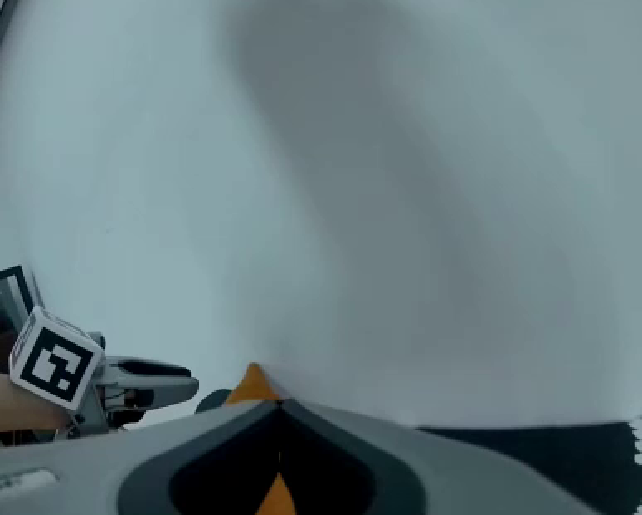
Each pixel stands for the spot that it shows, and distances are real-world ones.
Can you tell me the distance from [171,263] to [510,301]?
1.663ft

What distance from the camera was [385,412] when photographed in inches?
13.19

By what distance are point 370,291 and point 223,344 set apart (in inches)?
11.02

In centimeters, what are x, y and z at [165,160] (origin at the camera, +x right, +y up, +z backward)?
(-25.1, 16.6, -35.2)

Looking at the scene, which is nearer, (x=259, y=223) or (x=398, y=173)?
(x=398, y=173)

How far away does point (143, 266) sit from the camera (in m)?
0.433

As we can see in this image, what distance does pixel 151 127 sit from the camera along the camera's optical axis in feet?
1.134

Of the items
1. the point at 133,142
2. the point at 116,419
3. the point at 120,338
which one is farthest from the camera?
the point at 120,338

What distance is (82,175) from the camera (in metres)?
0.445

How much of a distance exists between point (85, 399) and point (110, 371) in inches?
1.57

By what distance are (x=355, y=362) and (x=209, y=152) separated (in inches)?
14.32

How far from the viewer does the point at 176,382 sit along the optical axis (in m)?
0.230

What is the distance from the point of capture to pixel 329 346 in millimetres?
340

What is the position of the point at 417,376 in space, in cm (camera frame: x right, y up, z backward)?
(13.1, -15.4, -30.8)

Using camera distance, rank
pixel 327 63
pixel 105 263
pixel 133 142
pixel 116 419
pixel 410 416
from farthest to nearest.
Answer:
1. pixel 105 263
2. pixel 133 142
3. pixel 410 416
4. pixel 327 63
5. pixel 116 419

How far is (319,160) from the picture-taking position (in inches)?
11.22

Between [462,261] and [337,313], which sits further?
[337,313]

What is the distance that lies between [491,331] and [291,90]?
0.368 metres

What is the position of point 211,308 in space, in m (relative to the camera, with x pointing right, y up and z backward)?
(-0.186, -0.086, -0.395)

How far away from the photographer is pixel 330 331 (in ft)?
1.092

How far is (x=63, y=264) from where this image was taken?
599 millimetres

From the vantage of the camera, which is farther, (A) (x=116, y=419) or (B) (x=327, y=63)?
(B) (x=327, y=63)

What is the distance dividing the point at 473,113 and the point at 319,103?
165 millimetres
